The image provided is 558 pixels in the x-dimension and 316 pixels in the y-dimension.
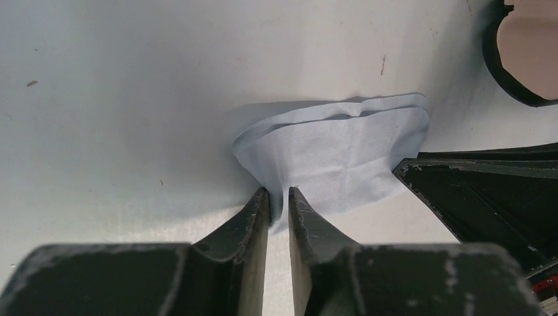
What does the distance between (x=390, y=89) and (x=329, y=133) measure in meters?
0.046

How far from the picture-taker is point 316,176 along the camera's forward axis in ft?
0.528

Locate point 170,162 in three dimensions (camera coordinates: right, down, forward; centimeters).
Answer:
(-4.7, 0.2, 12.1)

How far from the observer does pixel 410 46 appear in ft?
0.509

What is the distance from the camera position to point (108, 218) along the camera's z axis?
0.119 meters

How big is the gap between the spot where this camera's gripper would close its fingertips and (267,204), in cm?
1.0

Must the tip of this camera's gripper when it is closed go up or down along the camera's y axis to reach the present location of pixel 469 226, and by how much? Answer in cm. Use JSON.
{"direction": "down", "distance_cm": 1.9}

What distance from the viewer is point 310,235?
3.28 inches

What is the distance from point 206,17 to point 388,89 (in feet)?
0.349

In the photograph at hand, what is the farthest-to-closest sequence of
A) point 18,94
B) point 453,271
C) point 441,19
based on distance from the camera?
point 441,19, point 18,94, point 453,271

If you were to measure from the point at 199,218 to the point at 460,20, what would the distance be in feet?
0.606

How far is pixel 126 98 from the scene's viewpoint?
4.10 inches

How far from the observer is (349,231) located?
198 millimetres

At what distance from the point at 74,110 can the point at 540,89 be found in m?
0.224

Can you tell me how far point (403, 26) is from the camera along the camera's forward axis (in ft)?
0.484

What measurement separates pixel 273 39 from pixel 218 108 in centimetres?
3.8

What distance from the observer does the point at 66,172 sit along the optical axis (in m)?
0.105

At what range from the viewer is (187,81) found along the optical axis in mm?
111

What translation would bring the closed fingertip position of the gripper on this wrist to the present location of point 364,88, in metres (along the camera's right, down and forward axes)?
(0.047, -0.056, 0.003)

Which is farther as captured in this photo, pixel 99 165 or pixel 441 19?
pixel 441 19

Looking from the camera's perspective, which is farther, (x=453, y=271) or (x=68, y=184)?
(x=68, y=184)

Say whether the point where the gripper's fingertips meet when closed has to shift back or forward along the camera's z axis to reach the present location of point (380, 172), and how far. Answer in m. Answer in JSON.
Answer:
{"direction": "forward", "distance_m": 0.035}

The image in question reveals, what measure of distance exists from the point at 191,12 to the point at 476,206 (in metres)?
0.168

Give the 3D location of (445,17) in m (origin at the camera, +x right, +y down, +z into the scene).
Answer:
(0.094, -0.080, 0.158)

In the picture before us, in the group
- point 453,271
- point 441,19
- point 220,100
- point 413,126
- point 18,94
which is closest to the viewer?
point 453,271

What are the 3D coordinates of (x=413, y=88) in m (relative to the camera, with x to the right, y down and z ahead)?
(0.080, -0.043, 0.170)

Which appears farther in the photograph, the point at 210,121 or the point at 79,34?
the point at 210,121
